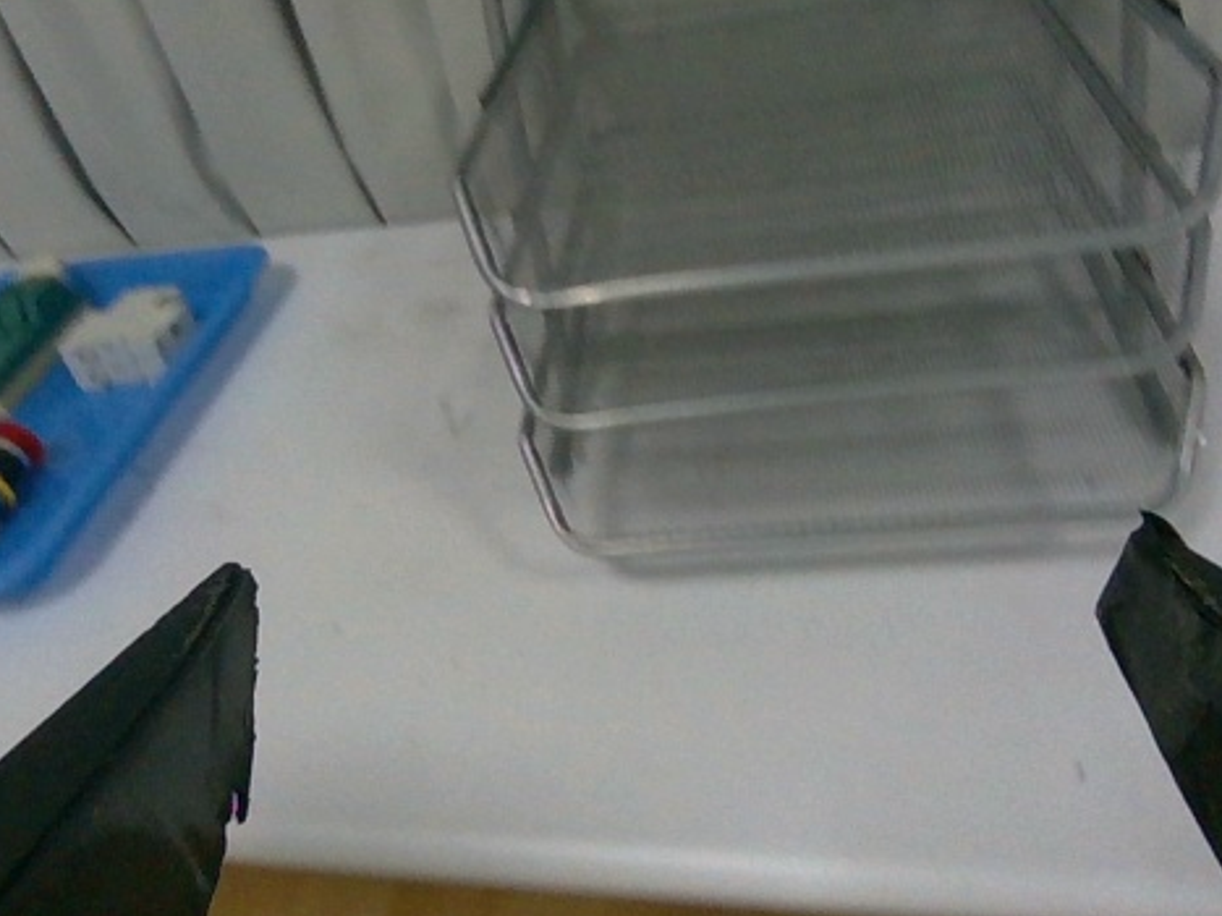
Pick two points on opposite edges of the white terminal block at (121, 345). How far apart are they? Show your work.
Physical size ≈ 9.0 cm
Endpoints: (71, 371), (188, 313)
Size in pixels = √((188 - 71)² + (371 - 313)²) = 131 px
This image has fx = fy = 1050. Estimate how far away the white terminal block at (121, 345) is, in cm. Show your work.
Depth = focal length · physical size / size in pixels = 1050 · 9.0 / 131 = 72.1 cm
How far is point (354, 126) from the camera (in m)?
0.745
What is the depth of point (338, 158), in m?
0.769
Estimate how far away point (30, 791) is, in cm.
6.9
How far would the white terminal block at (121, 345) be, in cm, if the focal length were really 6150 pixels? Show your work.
Depth = focal length · physical size / size in pixels = 6150 · 9.0 / 131 = 422.5 cm
